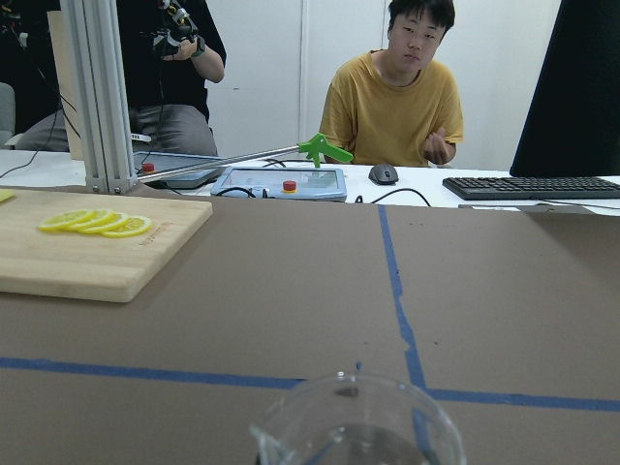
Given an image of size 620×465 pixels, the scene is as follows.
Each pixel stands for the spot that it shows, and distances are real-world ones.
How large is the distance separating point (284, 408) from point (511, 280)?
0.951 ft

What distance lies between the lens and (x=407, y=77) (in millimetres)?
1571

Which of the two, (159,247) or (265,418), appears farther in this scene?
(159,247)

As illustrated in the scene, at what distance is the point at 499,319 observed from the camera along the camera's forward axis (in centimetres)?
38.7

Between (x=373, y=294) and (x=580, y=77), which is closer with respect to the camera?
(x=373, y=294)

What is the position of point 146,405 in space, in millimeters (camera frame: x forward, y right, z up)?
(282, -104, -110)

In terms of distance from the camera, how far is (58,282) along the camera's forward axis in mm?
392

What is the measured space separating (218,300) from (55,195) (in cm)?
35.1

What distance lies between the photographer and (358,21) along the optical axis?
2.318 metres

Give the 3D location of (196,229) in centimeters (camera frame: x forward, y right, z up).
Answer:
(54.1, -13.9, 0.2)

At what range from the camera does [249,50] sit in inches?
94.48

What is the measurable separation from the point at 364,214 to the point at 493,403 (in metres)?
0.361

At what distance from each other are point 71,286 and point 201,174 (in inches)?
28.26

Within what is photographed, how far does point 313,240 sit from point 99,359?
276mm

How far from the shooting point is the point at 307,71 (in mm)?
2424

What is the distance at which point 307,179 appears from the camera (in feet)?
3.500

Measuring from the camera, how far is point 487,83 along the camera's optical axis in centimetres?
241.5

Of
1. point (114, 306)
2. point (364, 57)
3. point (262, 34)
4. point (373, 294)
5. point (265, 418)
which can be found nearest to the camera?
point (265, 418)

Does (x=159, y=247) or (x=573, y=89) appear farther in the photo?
(x=573, y=89)

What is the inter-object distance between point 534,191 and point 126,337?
1.002 meters

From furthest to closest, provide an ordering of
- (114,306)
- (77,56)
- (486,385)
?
1. (77,56)
2. (114,306)
3. (486,385)

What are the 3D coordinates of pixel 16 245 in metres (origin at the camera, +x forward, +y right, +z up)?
(0.453, -0.299, -0.015)

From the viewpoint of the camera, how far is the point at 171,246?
471 mm
